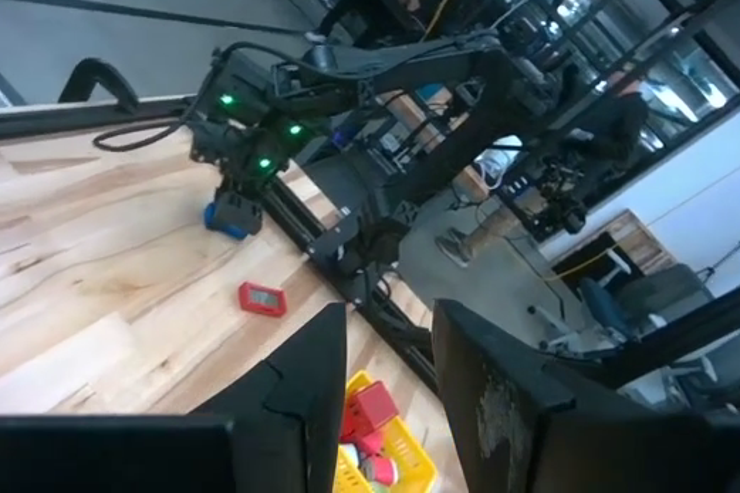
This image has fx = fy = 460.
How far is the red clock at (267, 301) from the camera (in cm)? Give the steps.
Physical size ≈ 6.8 cm
Endpoints: (239, 294), (286, 306)
Size in pixels = sqrt((286 - 239)^2 + (306 - 294)^2) = 49 px
Depth = focal length * physical size / size in pixels = 460 * 6.8 / 49 = 63.8 cm
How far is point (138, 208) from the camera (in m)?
0.574
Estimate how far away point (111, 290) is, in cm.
47.9
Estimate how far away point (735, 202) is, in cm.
388.6
